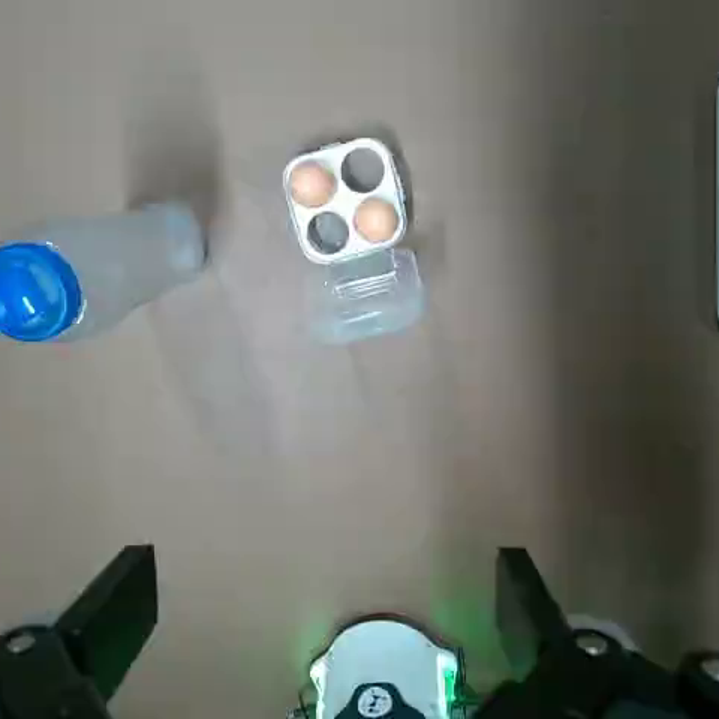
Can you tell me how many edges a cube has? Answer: Twelve edges
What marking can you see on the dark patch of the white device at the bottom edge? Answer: A round white emblem
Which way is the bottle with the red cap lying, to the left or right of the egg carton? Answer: Left, but its cap is blue.
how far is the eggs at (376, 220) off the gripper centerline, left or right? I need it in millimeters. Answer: Right by 16 millimetres
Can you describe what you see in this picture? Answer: I see a small open egg carton holding two eggs and a capped bottle lying on a plain surface, with black gripper parts and a light-coloured device at the bottom edge.
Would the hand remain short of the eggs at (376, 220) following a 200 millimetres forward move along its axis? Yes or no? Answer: Yes
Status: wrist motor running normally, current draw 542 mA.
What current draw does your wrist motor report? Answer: The wrist motor reports a current draw of 542 mA.
